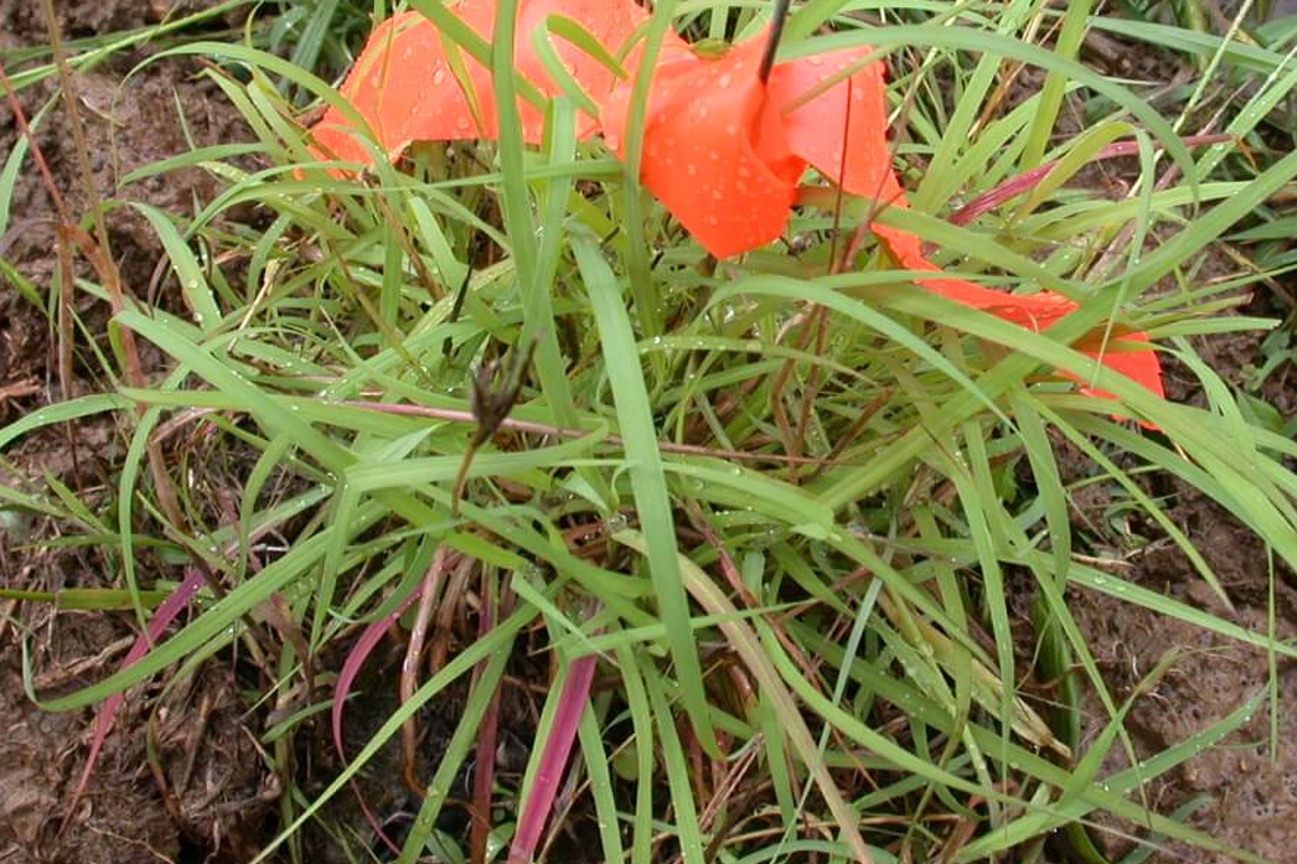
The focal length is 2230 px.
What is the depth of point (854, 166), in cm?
44.8
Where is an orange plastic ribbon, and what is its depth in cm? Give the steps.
Location: (690, 126)
Edge pixels: (374, 35), (1155, 358)
Span in pixels = sqrt((1155 - 374)^2 + (358 - 35)^2) = 845 px
Real span: about 17.0 cm
Depth = focal length * real span / span in pixels = 2230 * 17.0 / 845 = 44.9 cm
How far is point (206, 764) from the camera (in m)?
0.53
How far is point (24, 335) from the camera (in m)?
0.57
